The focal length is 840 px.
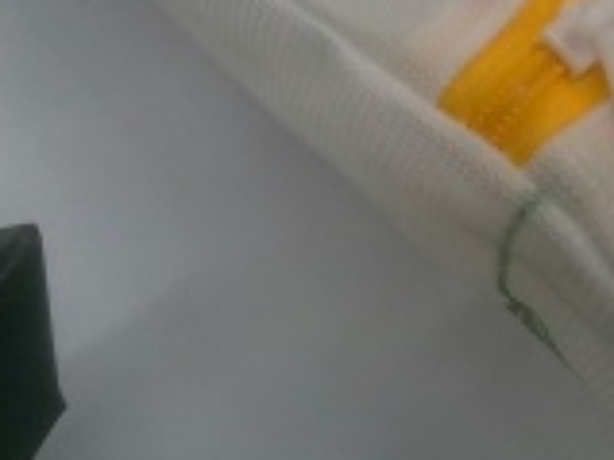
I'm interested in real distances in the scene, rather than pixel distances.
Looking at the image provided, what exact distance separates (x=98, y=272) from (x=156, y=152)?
23mm

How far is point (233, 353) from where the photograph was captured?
0.442 ft

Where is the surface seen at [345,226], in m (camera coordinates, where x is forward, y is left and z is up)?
(0.148, -0.007, 0.001)

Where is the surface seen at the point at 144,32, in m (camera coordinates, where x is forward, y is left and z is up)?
(0.151, 0.029, 0.036)

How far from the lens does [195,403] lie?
0.427 feet

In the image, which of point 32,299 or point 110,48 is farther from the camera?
point 110,48

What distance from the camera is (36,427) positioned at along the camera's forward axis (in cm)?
9.5

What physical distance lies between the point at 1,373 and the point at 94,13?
0.277ft

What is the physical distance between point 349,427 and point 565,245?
0.069m

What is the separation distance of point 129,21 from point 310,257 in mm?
54

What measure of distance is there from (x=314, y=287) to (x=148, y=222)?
1.17 inches

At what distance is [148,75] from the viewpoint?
0.486 feet

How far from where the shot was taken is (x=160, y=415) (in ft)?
0.421

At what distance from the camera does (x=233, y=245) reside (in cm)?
14.1

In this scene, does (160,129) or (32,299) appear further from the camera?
(160,129)

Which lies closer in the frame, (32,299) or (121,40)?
(32,299)

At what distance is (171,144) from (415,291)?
4.9 cm

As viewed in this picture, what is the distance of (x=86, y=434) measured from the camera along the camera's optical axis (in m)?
0.125

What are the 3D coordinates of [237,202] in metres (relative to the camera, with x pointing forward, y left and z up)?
(0.144, 0.012, 0.005)

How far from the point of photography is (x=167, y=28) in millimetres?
153

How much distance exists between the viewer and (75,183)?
138 mm
